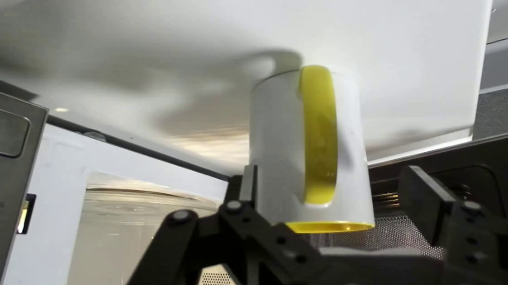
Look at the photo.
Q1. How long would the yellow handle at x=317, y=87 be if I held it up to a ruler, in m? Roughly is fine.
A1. It's about 0.08 meters long.

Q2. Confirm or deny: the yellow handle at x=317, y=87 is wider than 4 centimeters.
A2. no

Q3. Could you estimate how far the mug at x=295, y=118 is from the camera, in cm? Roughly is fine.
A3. Its depth is about 19 centimeters.

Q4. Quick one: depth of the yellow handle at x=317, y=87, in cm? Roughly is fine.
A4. Close to 17 centimeters.

